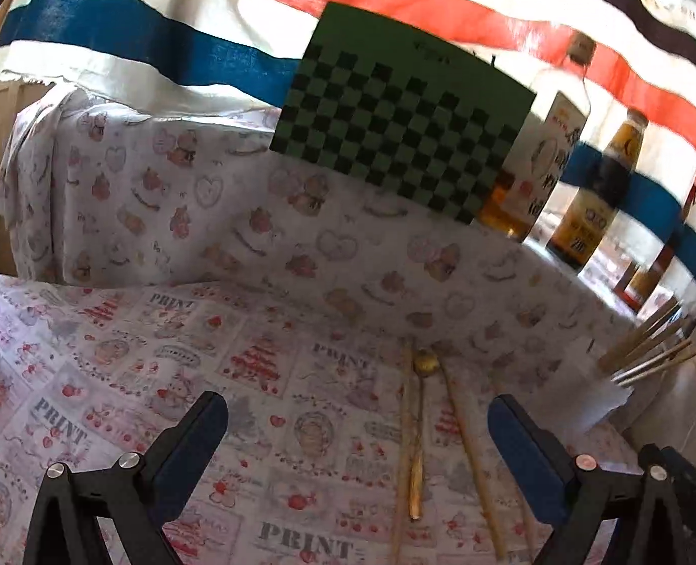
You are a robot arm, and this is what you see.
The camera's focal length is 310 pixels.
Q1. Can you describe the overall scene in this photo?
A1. A gripper with two fingers reaches over a surface covered in pale, printed cloth, where a spoon and some thin sticks lie. Behind it are a checkered board, several bottles and a holder of sticks on the right. A striped fabric hangs across the background.

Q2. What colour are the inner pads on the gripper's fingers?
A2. Dark blue

Q3. Estimate the distance between the camera and the chopsticks at (x=473, y=463). Use centimetres. Leave out the unit.
A3. 21.0

Q4. Please determine how far apart the green checkered board at (x=402, y=115) and pixel (x=197, y=223) are. Use centimetres. Leave out the unit.
A4. 20.4

Q5. What is the depth value of the green checkered board at (x=402, y=115)? Use centimetres. Leave out the unit.
A5. 20.1

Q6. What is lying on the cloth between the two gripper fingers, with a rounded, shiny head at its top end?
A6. It is a gold-coloured spoon with a long, thin handle.

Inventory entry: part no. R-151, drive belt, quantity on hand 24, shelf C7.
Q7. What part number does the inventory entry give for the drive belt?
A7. The part number for the drive belt is R-151.

Q8. Along the viewing direction, how far away is the gold spoon at (x=420, y=432)? Use centimetres. Leave out the unit.
A8. 22.5

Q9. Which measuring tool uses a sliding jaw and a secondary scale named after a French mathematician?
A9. A vernier caliper

